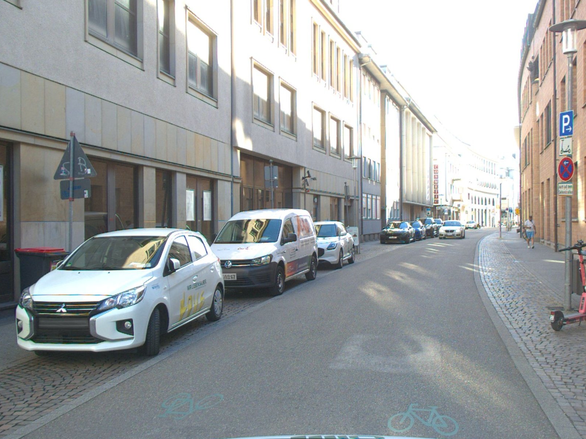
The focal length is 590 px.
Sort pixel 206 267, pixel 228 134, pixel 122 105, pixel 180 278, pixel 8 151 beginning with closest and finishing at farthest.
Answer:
pixel 180 278 < pixel 206 267 < pixel 8 151 < pixel 122 105 < pixel 228 134

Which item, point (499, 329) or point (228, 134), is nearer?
point (499, 329)

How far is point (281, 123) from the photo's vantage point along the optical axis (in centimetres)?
2443

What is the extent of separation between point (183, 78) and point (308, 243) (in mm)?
5553

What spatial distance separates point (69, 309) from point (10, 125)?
4.37 metres

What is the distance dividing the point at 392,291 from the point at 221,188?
324 inches

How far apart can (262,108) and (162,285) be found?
53.2ft

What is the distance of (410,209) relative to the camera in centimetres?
6166

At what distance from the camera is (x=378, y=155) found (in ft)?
147

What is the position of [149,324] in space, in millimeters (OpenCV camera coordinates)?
(-1668, 1172, 6951)

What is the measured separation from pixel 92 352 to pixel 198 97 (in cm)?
1153

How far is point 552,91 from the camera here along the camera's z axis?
96.9 feet

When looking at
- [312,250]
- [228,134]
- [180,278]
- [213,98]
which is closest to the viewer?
[180,278]

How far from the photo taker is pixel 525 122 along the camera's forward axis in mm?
42346

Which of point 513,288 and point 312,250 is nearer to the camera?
point 513,288

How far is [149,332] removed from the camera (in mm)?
6965

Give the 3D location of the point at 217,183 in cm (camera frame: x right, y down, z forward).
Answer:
(-240, -111, 1883)

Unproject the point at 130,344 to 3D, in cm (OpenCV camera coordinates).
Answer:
(-184, 135, 674)

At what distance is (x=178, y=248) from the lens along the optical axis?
28.9ft

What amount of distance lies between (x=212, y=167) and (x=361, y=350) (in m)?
12.1

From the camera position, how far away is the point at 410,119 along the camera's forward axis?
58231 millimetres

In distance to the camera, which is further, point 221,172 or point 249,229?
point 221,172

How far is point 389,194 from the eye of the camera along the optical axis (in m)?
48.7
